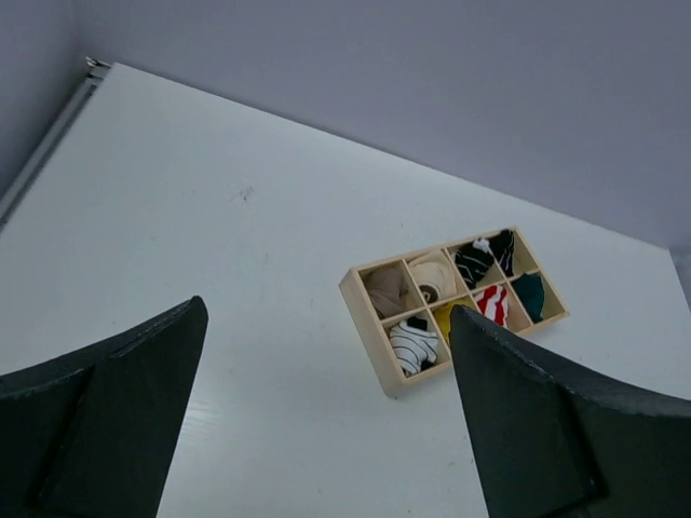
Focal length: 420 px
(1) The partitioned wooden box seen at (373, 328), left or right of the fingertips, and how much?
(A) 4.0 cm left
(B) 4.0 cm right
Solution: (B) 4.0 cm right
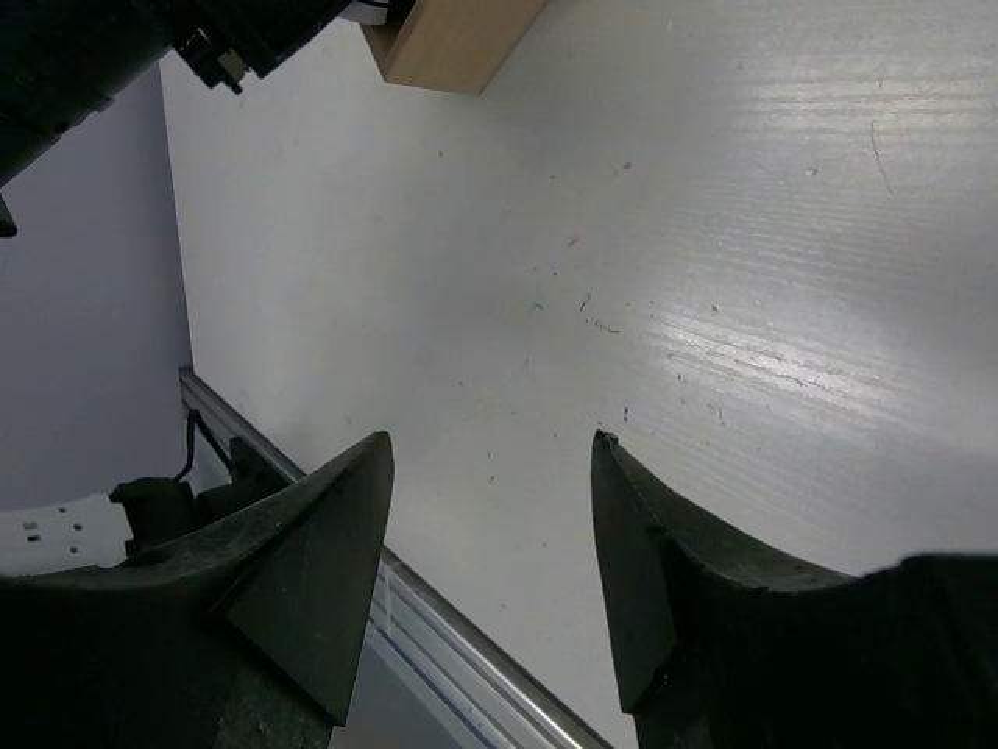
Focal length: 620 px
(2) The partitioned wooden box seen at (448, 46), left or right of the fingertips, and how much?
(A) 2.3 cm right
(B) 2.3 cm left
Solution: (B) 2.3 cm left
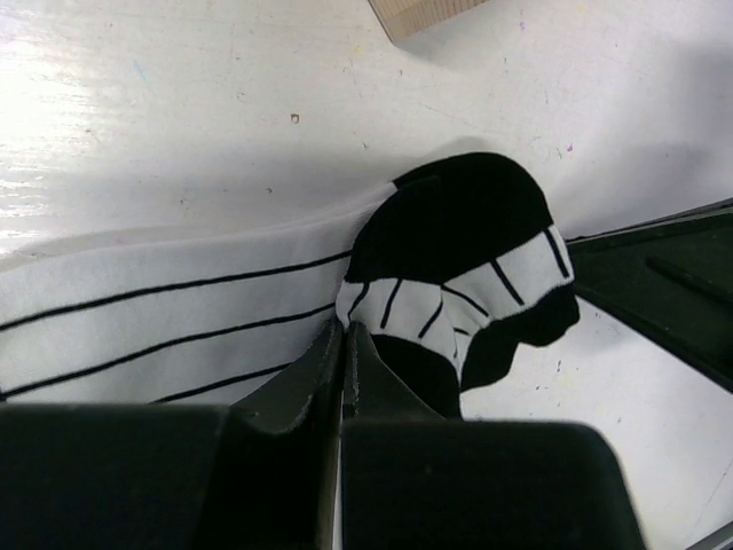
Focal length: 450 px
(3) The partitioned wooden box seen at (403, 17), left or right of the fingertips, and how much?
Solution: 1.7 cm right
